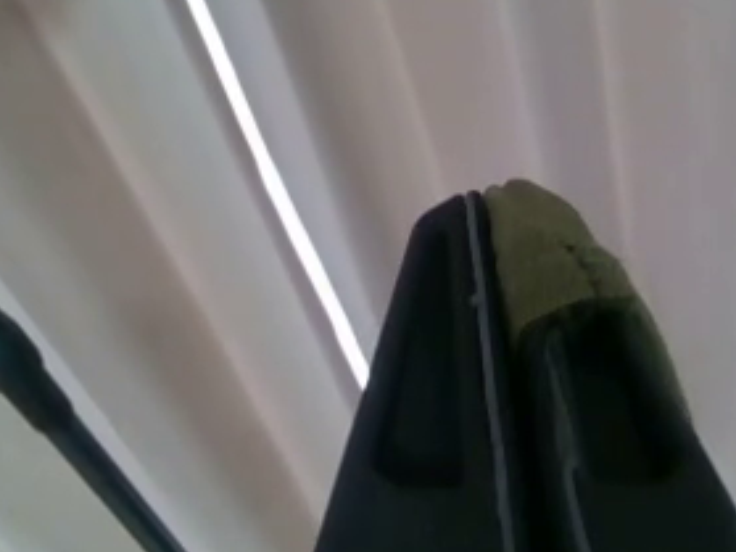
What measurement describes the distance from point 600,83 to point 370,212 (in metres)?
0.209

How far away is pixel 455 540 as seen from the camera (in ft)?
0.254

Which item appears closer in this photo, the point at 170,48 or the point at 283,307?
the point at 170,48

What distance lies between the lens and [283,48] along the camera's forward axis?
1.841ft

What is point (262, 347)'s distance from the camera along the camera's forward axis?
0.825 metres

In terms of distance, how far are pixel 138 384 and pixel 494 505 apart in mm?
757

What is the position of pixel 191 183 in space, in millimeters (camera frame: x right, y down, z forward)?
(-133, -72, 670)

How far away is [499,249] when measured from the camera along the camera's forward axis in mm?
111

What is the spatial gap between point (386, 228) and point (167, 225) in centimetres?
18.2

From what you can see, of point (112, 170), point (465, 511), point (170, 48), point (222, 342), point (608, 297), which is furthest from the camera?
point (222, 342)

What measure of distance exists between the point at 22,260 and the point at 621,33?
0.482m

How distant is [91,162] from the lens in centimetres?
68.1

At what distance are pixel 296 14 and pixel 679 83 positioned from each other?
0.312 metres

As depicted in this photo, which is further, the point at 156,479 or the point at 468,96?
the point at 156,479

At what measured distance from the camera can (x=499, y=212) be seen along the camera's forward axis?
4.70 inches

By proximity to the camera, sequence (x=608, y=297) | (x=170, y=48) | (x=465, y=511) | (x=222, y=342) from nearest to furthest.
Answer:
(x=465, y=511) < (x=608, y=297) < (x=170, y=48) < (x=222, y=342)

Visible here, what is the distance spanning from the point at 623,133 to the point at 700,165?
0.077m

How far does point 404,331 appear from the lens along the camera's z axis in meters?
0.105

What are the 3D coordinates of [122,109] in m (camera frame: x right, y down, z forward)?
(-0.176, -0.121, 0.638)

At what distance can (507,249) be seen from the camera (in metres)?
0.110

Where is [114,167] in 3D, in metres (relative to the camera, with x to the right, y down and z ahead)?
(-0.198, -0.087, 0.698)

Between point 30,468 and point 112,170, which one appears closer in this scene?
point 112,170

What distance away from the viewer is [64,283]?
70.4 cm
